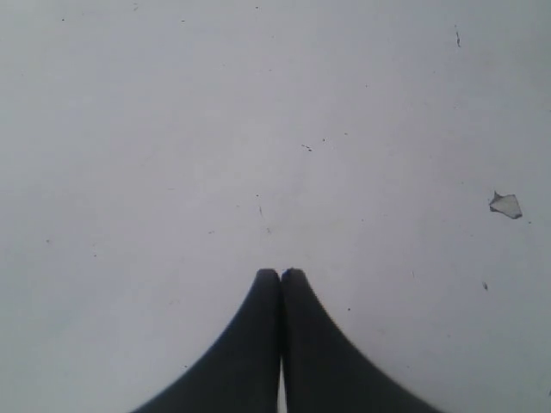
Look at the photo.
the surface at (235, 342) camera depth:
80 millimeters
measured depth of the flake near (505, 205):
289 millimeters
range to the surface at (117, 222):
262 millimeters
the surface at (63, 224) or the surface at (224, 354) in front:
the surface at (224, 354)
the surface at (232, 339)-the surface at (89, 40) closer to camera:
the surface at (232, 339)
